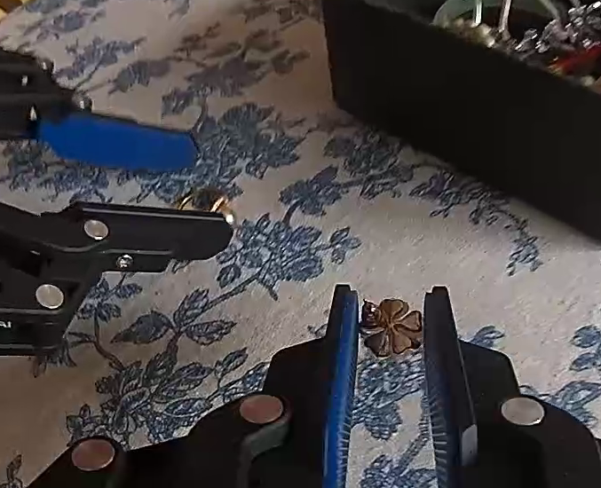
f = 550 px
### What depth does the camera see the surface at x=244, y=226 at? No need to be exact.
Approximately 19 cm.

### What's the depth to the surface at x=257, y=208? No need to be exact.
It's roughly 19 cm from the lens.

### Okay, the surface at x=14, y=272 versus the surface at x=404, y=240: which one's closer to the camera?
Looks like the surface at x=14, y=272.

### how far the surface at x=257, y=208 from the surface at x=404, y=240
No need to be exact.
5 cm

### depth from camera for the surface at x=44, y=246
No need to be exact.
Maybe 13 cm.

### Can you estimate how far the surface at x=244, y=226 is from the surface at x=44, y=246? No need to be exact.
Around 8 cm, point to point.

### How far back from the lens is the surface at x=587, y=305? No need to be exact.
15 cm or so.

